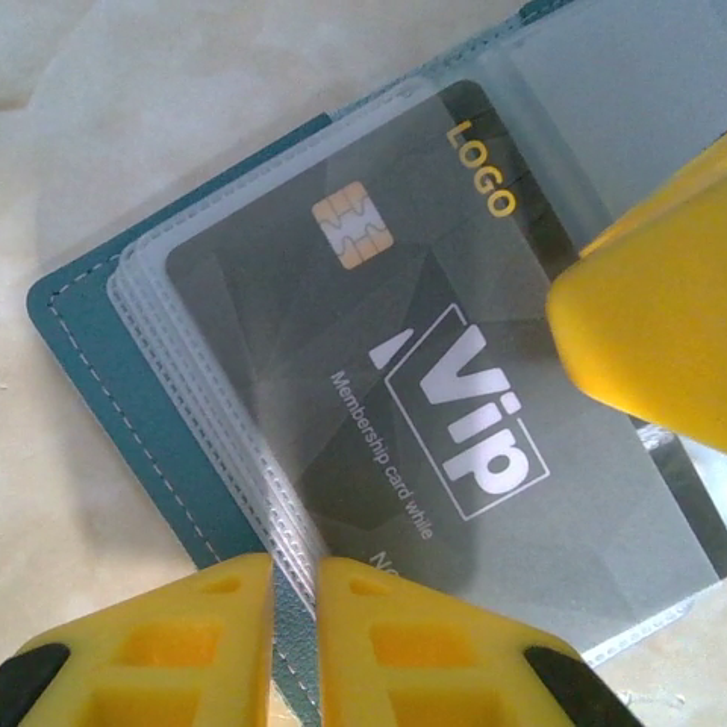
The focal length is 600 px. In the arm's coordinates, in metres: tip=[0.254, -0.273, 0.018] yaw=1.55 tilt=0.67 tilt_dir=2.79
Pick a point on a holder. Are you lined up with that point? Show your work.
Holder: at (106, 365)
Where the gripper would land, going straight down: (296, 585)
Gap right in the image ≈ -0.031 m
Gap up in the image ≈ 0.034 m
Image right, in the arm's axes = (cos(yaw), sin(yaw)) = (cos(1.55), sin(1.55)) = (0.021, 1.000)
Image up, in the arm's axes = (-sin(yaw), cos(yaw)) = (-1.000, 0.021)
Move = gap right * image right + gap up * image up = -0.031 * (0.021, 1.000) + 0.034 * (-1.000, 0.021) = (-0.035, -0.030) m
New position = tip + move = (0.254, -0.273) + (-0.035, -0.030) = (0.219, -0.303) m
Length of the move = sqrt((-0.035)^2 + (-0.030)^2) = 0.046 m
Lined up (within 0.02 m)? 0.046 >= 0.02, so no
